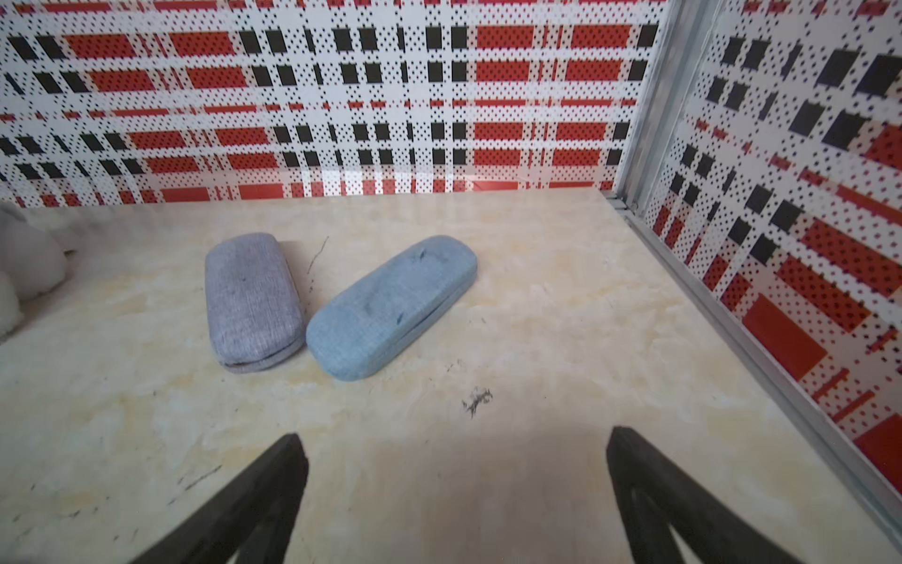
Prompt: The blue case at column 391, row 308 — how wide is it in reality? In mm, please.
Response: Maybe 64 mm.

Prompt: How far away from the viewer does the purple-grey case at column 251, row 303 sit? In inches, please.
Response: Close to 9.4 in.

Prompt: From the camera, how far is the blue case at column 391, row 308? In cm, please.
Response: Approximately 24.3 cm.

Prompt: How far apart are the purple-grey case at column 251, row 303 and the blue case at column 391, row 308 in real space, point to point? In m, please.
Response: Close to 0.106 m.

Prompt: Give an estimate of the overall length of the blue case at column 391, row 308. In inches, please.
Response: Approximately 6.4 in.

